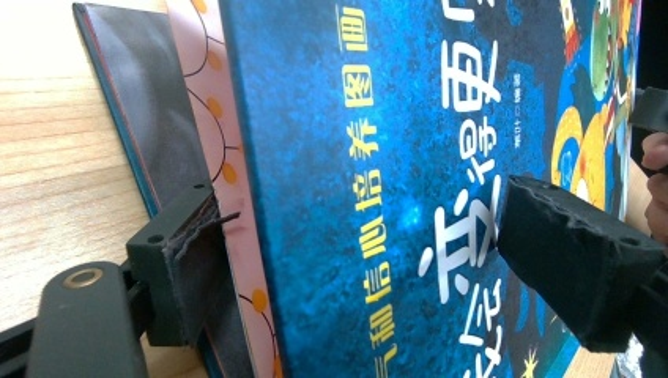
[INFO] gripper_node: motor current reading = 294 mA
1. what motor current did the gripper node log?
The gripper node logged a motor current of 294 mA.
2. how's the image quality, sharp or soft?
a bit soft and grainy
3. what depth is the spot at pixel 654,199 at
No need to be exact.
268 millimeters
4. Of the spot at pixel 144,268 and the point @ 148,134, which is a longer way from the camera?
the point @ 148,134
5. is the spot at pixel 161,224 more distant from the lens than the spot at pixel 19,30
no
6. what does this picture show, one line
A wrist or handheld camera view of black gripper jaws around a blue illustrated book with Chinese text, above a light wooden surface.
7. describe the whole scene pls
Black gripper jaws sit on either side of a blue picture book with white and yellow Chinese lettering and cartoon artwork. A pink strip with orange dots and a dark, flat item with a teal edge are next to it, over a light wood-grain surface. Part of a hand shows at the right edge.
